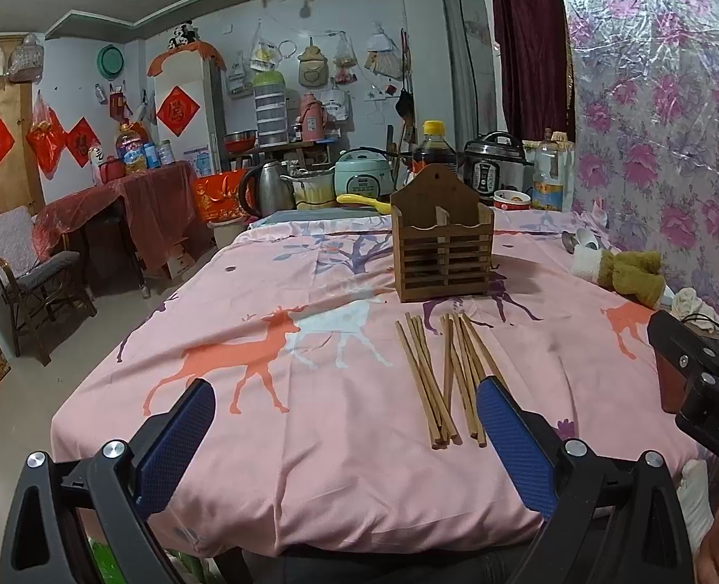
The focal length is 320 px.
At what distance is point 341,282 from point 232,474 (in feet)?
1.193

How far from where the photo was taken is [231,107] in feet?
7.653

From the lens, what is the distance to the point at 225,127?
7.880 ft

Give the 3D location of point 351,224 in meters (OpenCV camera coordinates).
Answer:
(-0.019, -0.171, 0.806)

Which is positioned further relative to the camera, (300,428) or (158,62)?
(158,62)

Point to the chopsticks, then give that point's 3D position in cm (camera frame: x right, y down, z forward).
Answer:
[450,373], at (10.0, 9.0, 34.0)

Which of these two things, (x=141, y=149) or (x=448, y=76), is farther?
(x=448, y=76)

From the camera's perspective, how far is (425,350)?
1.252 ft

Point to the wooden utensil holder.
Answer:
(443,260)

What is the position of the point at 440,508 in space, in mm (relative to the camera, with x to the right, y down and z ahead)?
(63, 164, 200)

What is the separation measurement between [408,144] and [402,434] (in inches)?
100.62

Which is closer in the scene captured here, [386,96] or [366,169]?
[366,169]

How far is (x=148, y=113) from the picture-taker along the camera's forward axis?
2229 millimetres

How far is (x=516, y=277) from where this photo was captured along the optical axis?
20.69 inches

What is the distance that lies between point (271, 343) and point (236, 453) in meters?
0.176

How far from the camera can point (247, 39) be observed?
2039 mm

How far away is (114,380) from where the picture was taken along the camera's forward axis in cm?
32.9

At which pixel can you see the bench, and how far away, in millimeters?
(346, 483), 228 millimeters

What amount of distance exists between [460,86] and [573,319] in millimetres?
2389

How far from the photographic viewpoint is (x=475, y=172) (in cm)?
107.5
